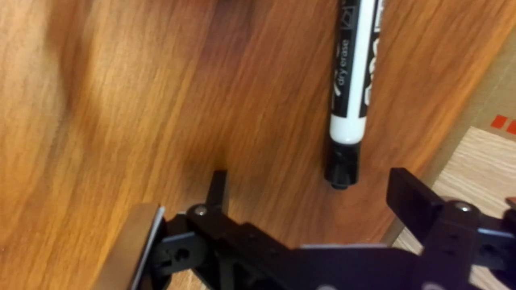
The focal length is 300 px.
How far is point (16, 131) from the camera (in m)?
0.135
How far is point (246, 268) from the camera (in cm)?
8.7
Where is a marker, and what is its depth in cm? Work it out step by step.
Pixel: (354, 72)
Edges: (332, 91), (369, 96)
Size in the image = √((369 − 332)² + (96 − 91)²) = 37 px
True size ≈ 1.8 cm
Depth = focal length × true size ÷ size in the image = 300 × 1.8 ÷ 37 = 14.6 cm
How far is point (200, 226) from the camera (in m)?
0.106
